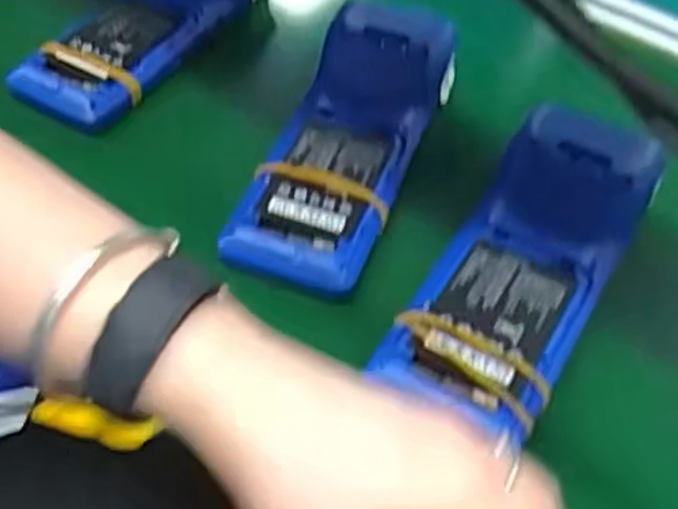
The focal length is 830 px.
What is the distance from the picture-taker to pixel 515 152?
50.2 centimetres

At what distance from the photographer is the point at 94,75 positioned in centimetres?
53.1

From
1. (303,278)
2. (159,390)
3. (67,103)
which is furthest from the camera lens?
(67,103)

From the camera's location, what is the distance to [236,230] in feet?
1.50

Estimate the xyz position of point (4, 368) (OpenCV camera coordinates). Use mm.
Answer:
(-142, 48, 339)

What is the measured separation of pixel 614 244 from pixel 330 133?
17.6cm

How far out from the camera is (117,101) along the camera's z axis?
1.714 ft

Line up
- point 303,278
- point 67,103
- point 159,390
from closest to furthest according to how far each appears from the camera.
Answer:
point 159,390
point 303,278
point 67,103

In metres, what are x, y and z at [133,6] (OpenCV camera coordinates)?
(-0.150, -0.180, 0.601)

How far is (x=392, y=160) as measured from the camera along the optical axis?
517mm

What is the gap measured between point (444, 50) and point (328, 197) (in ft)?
0.49

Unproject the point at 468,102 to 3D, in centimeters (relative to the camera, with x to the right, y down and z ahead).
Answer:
(9.0, -10.7, 61.0)

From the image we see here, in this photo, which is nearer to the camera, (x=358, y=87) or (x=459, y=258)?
(x=459, y=258)

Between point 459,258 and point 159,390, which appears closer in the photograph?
point 159,390

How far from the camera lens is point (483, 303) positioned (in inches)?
17.39

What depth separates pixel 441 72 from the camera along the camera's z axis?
57.2 centimetres

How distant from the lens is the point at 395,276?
0.61 m

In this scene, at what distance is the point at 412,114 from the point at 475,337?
175 mm

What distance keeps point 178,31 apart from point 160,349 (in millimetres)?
391

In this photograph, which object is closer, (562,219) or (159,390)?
(159,390)

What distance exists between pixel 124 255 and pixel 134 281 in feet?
0.04

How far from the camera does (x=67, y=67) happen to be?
53.2 cm

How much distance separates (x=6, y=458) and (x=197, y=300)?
0.556 feet
